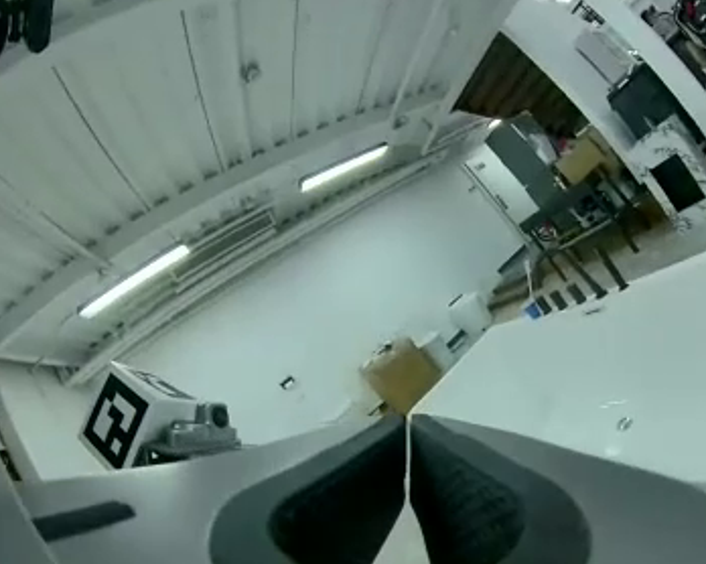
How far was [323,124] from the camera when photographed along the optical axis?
2.867 m

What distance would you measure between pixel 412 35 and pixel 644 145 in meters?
2.191

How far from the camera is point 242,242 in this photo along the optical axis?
3.388 meters

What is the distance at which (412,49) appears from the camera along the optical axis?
2.461 meters

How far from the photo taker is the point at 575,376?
0.697 m

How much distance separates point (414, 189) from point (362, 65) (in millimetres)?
2504

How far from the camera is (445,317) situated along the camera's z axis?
416.7 cm

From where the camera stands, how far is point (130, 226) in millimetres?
2320

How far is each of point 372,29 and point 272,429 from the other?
4.199 metres

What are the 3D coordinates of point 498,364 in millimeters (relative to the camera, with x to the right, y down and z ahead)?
(600, 355, 1179)

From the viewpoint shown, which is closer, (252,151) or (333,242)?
(252,151)

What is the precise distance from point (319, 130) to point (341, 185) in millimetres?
1367

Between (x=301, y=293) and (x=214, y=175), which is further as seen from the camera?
(x=301, y=293)

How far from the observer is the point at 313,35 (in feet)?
5.975

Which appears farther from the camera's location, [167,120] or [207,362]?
[207,362]

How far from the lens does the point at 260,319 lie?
12.676 feet

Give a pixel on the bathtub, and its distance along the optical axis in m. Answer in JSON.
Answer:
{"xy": [686, 351], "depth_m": 0.409}

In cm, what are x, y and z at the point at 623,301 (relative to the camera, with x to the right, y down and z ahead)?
(87.8, 7.6, 77.1)
